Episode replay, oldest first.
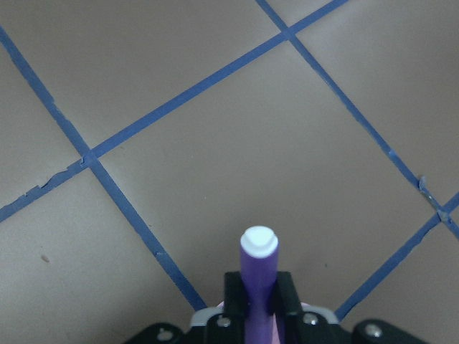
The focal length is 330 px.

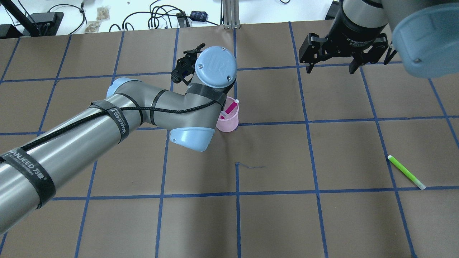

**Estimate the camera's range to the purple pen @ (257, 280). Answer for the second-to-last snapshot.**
The camera is 5.5 inches from the purple pen @ (257, 280).

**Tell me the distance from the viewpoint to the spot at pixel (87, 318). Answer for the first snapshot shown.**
10.3 inches or so.

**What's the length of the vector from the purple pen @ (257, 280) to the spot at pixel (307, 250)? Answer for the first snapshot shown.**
Straight line: 6.9 inches.

